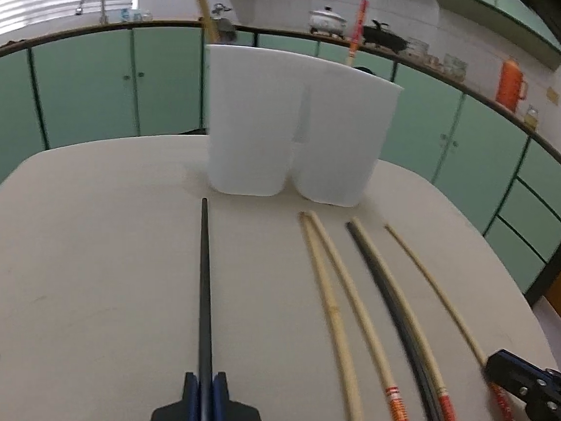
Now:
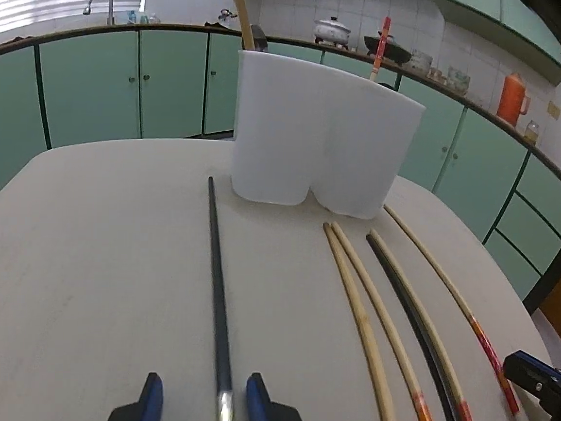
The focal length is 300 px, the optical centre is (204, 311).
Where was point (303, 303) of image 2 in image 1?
[269, 294]
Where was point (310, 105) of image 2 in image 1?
[278, 94]
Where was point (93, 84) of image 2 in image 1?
[88, 84]
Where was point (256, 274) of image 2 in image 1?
[222, 267]
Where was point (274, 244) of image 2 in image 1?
[245, 236]
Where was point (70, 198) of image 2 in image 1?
[51, 200]
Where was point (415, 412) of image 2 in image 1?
[388, 407]
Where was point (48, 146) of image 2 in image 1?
[45, 147]
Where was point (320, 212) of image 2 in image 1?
[300, 202]
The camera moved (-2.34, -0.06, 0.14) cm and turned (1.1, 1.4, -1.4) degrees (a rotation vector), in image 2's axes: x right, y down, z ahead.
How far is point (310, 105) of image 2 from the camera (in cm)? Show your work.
Match in image 1: (278, 94)
Lens distortion: too large to triangulate
Depth: about 16.3 cm
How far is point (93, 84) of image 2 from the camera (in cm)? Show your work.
Match in image 1: (88, 84)
Lens distortion: too large to triangulate
Depth: about 103.3 cm
